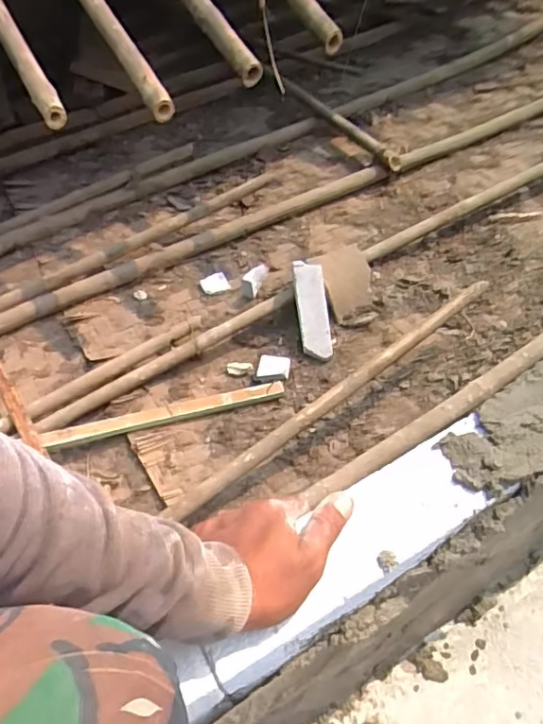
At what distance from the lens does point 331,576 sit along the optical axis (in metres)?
0.436

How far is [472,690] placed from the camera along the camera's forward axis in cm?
57.9

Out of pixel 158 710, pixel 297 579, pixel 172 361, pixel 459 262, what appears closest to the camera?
pixel 158 710

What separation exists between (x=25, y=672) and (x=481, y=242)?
1.750 metres

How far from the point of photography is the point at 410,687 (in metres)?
0.586

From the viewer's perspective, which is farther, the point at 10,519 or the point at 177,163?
the point at 177,163

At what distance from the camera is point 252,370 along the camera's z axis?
1.497 meters

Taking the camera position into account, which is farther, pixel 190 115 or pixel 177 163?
pixel 190 115

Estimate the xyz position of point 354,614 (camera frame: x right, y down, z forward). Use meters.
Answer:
(0.067, 0.204, 0.458)

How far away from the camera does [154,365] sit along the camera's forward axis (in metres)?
1.451

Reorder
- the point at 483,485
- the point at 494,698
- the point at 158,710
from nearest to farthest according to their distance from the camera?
the point at 158,710, the point at 483,485, the point at 494,698

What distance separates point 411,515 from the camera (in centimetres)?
46.5

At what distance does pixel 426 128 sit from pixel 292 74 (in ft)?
2.464

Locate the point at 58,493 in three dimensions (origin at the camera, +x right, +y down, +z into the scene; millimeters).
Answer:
(-119, 74, 317)

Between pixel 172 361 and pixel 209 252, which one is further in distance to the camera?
pixel 209 252

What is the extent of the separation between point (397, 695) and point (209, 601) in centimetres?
33.8

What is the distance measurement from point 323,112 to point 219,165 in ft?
1.500

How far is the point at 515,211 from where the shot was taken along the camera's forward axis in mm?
1855

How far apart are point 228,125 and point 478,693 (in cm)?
226.2

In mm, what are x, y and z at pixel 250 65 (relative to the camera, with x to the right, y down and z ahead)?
(-49, -689, 1322)

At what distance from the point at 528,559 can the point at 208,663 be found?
0.405 m

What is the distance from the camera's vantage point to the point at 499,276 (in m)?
1.650

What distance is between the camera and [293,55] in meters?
2.625
